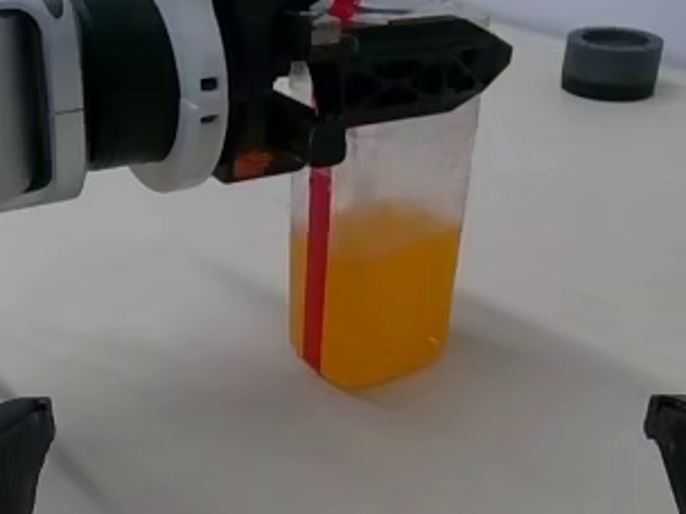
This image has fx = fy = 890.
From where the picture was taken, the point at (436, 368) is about fourteen inches away.
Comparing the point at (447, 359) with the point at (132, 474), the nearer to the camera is the point at (132, 474).
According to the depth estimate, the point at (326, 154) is eleven inches from the camera.
